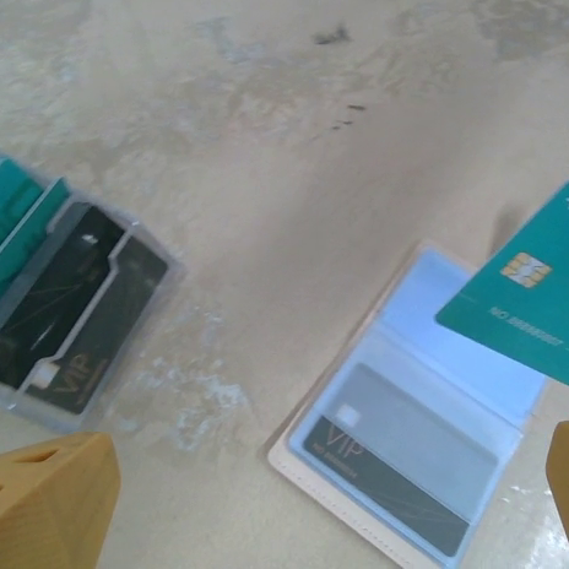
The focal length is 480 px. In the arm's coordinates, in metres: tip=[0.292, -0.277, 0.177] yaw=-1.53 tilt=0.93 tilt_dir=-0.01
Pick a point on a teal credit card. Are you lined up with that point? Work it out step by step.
Teal credit card: pixel (562, 302)
Going straight down, the gripper lands at: (303, 487)
Gap right in the image ~ 0.067 m
Gap up in the image ~ 0.041 m
Image right, in the arm's axes = (cos(yaw), sin(yaw)) = (cos(-1.53), sin(-1.53)) = (0.041, -0.999)
Image up, in the arm's axes = (-sin(yaw), cos(yaw)) = (0.999, 0.041)
Move = gap right * image right + gap up * image up = 0.067 * (0.041, -0.999) + 0.041 * (0.999, 0.041) = (0.044, -0.065) m
New position = tip + move = (0.292, -0.277) + (0.044, -0.065) = (0.336, -0.342) m
Distance to move = sqrt(0.044**2 + (-0.065)**2) = 0.078 m
Lined up (within 0.02 m)? 0.078 >= 0.02, so no
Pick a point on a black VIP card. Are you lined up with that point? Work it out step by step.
Black VIP card: pixel (335, 449)
Going straight down, the gripper lands at: (303, 487)
Gap right in the image ~ 0.016 m
Gap up in the image ~ 0.018 m
Image right, in the arm's axes = (cos(yaw), sin(yaw)) = (cos(-1.53), sin(-1.53)) = (0.041, -0.999)
Image up, in the arm's axes = (-sin(yaw), cos(yaw)) = (0.999, 0.041)
Move = gap right * image right + gap up * image up = 0.016 * (0.041, -0.999) + 0.018 * (0.999, 0.041) = (0.019, -0.015) m
New position = tip + move = (0.292, -0.277) + (0.019, -0.015) = (0.311, -0.292) m
Distance to move = sqrt(0.019**2 + (-0.015)**2) = 0.024 m
Lined up (within 0.02 m)? 0.024 >= 0.02, so no
